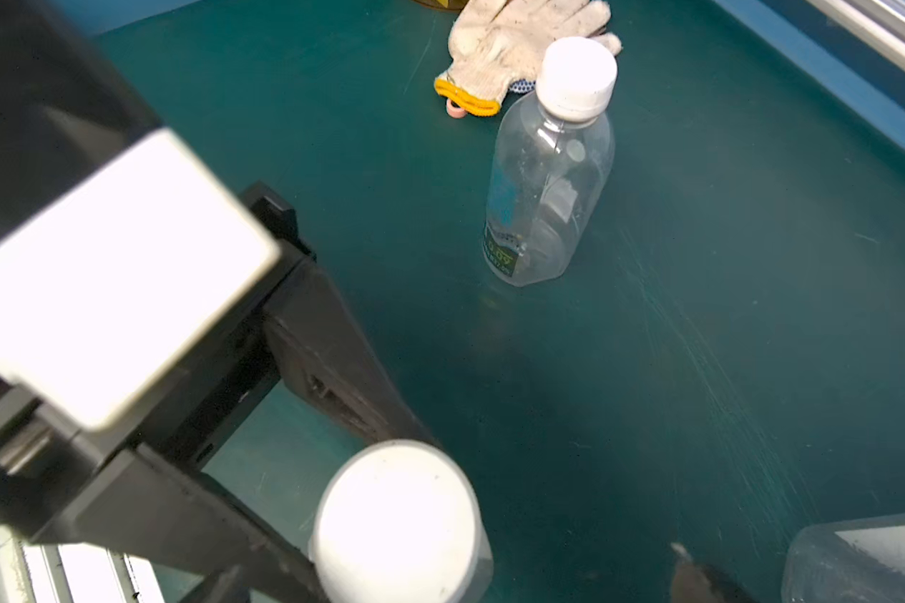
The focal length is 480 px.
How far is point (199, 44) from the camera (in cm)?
47.7
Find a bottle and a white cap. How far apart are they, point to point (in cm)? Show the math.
Bottle: at (551, 157), depth: about 27.2 cm
White cap: at (576, 81), depth: about 24.7 cm
Difference across the image: about 2.8 cm
Depth difference = 27.2 - 24.7 = 2.5 cm
Distance = sqrt(difference across the image^2 + depth difference^2) = sqrt(2.8^2 + 2.5^2) = 3.8 cm
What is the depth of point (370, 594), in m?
0.109
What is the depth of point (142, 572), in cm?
28.4
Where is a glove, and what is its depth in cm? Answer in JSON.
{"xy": [504, 34], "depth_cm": 47.5}
